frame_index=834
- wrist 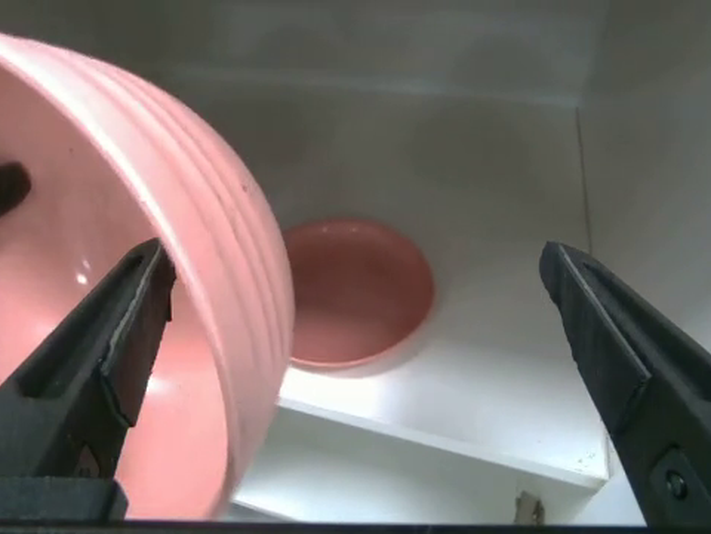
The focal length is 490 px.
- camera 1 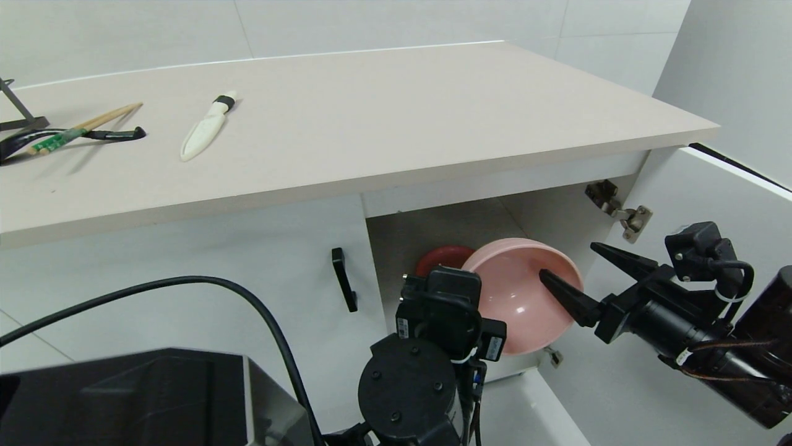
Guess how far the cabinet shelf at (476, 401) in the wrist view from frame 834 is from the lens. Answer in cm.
35.9 centimeters
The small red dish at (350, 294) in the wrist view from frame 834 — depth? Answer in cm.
42.3 centimeters
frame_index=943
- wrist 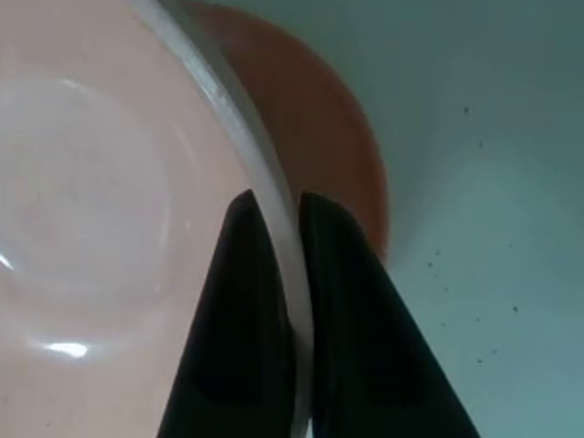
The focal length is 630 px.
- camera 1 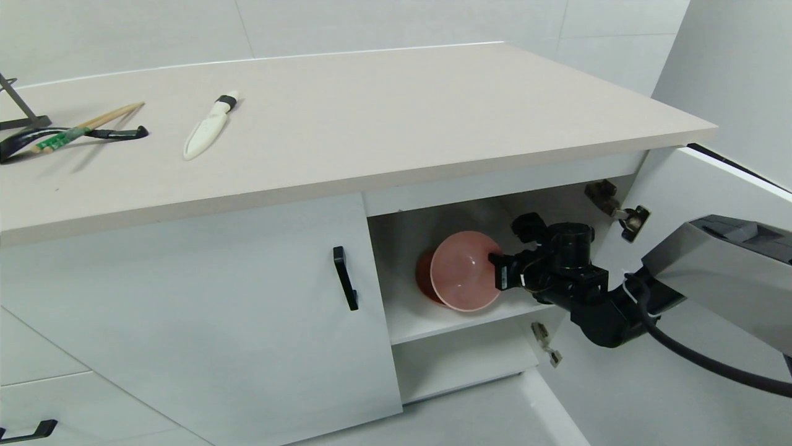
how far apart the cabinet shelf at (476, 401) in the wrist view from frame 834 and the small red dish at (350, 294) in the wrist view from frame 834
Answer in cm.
13.5 centimeters
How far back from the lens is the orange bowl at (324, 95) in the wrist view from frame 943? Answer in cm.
22.2 centimeters
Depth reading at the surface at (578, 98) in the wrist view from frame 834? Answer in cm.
61.0 centimeters
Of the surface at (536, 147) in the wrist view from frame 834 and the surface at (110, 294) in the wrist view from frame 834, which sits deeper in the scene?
The surface at (536, 147) in the wrist view from frame 834
